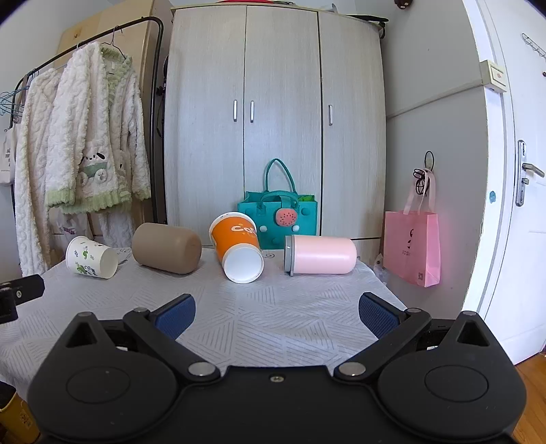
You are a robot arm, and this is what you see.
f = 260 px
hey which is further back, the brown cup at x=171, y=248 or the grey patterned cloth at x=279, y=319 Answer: brown cup
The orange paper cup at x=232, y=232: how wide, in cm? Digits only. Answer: 6.5
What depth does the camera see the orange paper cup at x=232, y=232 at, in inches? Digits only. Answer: 15.6
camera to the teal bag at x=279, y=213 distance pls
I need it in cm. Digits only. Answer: 91.2
